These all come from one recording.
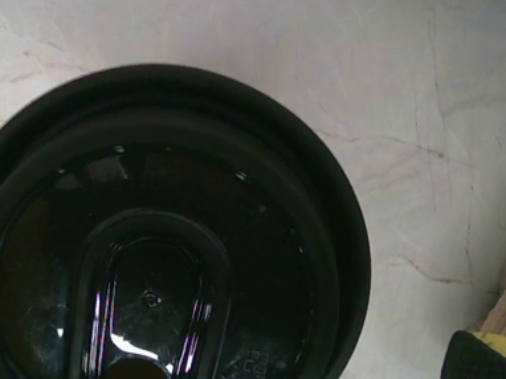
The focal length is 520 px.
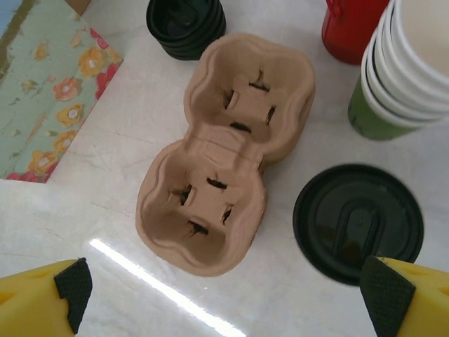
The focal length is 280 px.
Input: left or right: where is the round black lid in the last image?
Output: right
